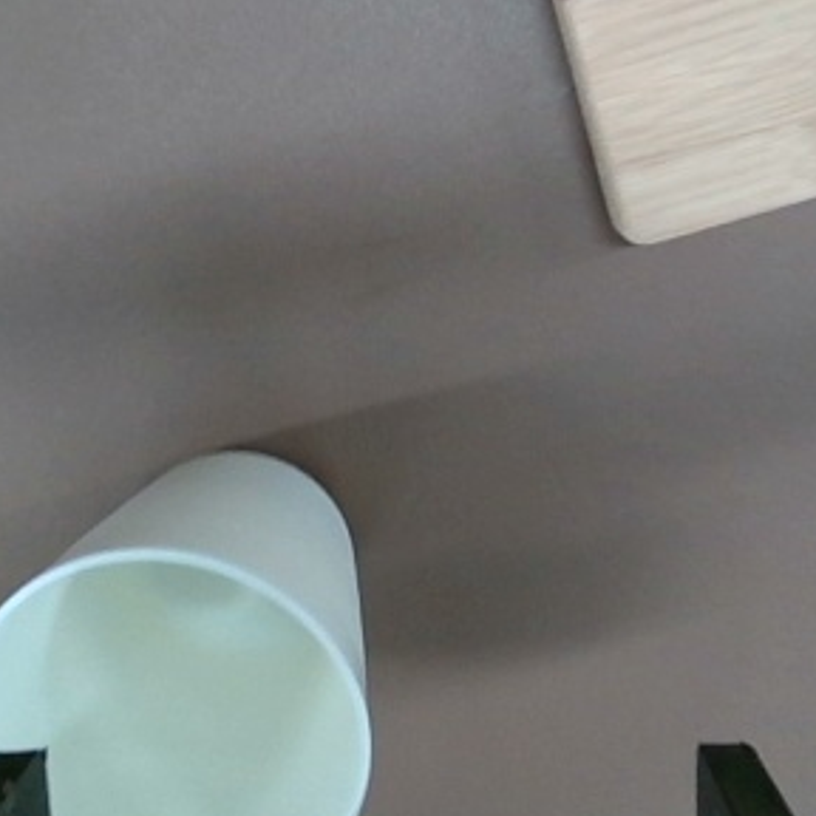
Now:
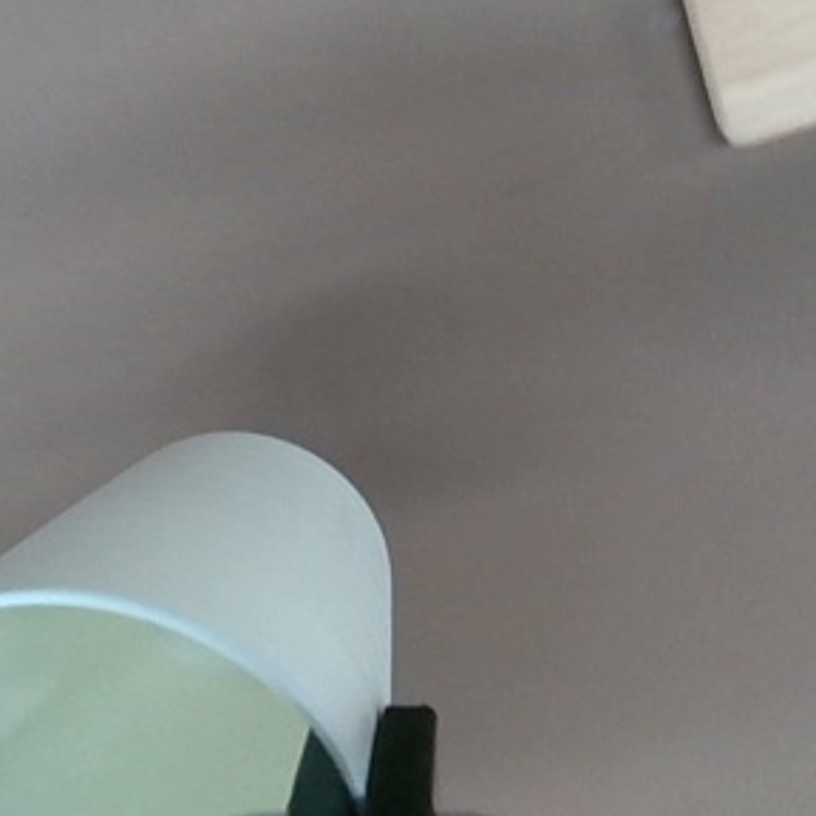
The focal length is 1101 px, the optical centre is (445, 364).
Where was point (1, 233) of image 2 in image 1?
out of view
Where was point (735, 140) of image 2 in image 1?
[634, 238]
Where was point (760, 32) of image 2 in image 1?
[664, 108]
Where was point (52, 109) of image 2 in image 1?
out of view
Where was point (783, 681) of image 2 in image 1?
out of view
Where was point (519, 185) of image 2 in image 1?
[371, 289]
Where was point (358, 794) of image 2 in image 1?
on the gripper
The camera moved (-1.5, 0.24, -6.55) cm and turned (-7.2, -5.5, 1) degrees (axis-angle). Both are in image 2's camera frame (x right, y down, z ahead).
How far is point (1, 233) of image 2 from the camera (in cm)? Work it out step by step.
Match in image 1: out of view, so can't triangulate
Estimated depth ≈ 33.9 cm
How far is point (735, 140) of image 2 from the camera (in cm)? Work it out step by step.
Match in image 1: (634, 238)
Lens distortion: small
Without the rotation = (634, 238) rotated by (7.2, 5.5, -1) degrees = (747, 86)
Disparity in y = 86 - 140 = -54 px
Pixels from centre = 86 - 364 = -278 px
Depth = (focal length · move down - pixels from centre · move ahead) / disparity = (1101 · 0.24 - (-278) · (-6.55)) / (-54) = (264.24 - 1820.9) / (-54) = -1556.66 / (-54) = 28.8 cm
